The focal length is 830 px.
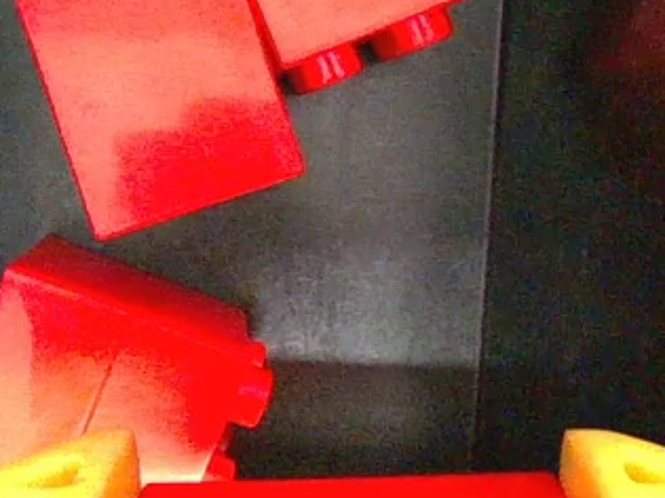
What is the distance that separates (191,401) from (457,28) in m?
0.083

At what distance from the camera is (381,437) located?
0.540ft

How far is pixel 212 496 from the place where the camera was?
0.081 meters

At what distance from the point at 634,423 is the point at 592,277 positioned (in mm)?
22

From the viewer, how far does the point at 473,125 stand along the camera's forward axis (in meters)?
0.158

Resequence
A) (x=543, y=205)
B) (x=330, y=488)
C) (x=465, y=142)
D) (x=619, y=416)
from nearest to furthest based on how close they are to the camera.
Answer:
(x=330, y=488) < (x=619, y=416) < (x=543, y=205) < (x=465, y=142)

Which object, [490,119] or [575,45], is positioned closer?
[575,45]

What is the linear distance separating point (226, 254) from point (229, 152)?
3.9 cm

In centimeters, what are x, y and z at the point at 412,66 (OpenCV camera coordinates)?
(1.5, -3.5, 15.5)

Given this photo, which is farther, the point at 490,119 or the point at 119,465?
the point at 490,119

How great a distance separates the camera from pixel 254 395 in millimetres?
130

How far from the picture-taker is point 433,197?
0.159 meters

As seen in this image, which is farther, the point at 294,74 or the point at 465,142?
the point at 465,142

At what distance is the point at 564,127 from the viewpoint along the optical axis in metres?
0.130

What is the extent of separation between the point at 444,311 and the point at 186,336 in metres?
0.056

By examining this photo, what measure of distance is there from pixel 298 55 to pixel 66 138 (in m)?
0.035

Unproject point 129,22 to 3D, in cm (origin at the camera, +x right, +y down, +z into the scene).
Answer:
(-2.9, -3.2, 11.6)

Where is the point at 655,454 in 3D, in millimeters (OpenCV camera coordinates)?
(32, 20, 83)

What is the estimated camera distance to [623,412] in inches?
4.37

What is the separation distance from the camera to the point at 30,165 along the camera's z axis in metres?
0.149

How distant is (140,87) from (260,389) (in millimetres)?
49

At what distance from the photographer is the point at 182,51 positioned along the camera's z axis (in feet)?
0.385

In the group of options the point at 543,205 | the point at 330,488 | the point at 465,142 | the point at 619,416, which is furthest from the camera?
the point at 465,142
